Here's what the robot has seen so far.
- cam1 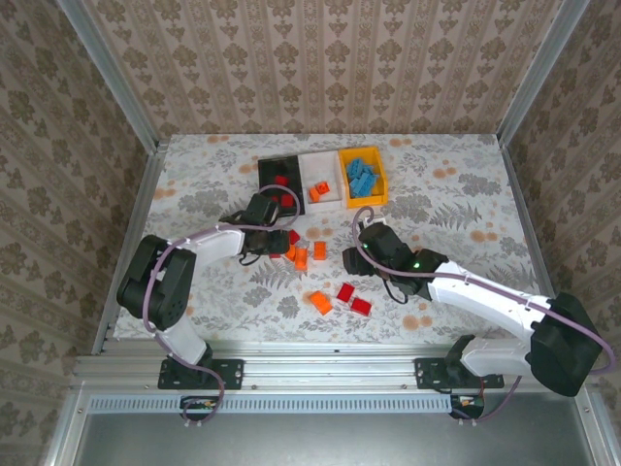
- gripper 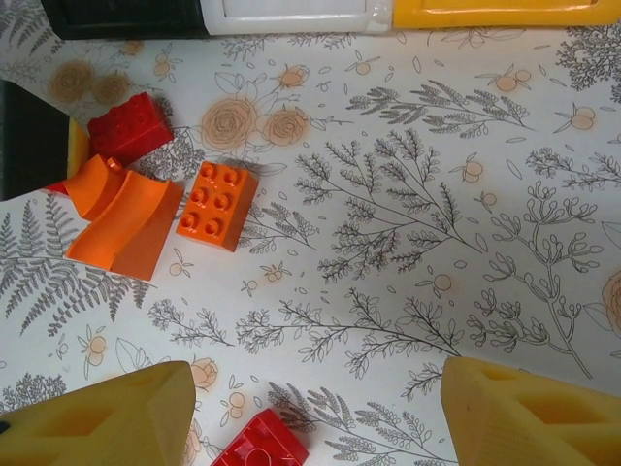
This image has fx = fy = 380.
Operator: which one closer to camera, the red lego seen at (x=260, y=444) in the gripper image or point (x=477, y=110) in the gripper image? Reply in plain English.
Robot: The closer one is the red lego seen at (x=260, y=444) in the gripper image.
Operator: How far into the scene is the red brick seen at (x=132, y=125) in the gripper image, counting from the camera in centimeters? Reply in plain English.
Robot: Maybe 25.0 cm.
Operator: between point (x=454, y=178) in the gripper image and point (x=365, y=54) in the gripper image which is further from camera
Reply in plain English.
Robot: I'd go with point (x=365, y=54) in the gripper image.
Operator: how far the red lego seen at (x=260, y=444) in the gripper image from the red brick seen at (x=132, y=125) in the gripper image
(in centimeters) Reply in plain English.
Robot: Around 20.9 cm.
